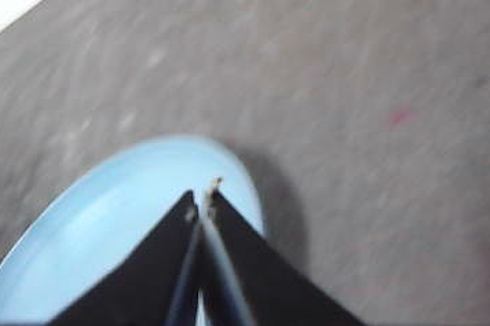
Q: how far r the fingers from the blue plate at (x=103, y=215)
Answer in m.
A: 0.246 metres
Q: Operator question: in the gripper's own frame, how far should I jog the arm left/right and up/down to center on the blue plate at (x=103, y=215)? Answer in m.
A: 0.058 metres left / 0.132 metres down
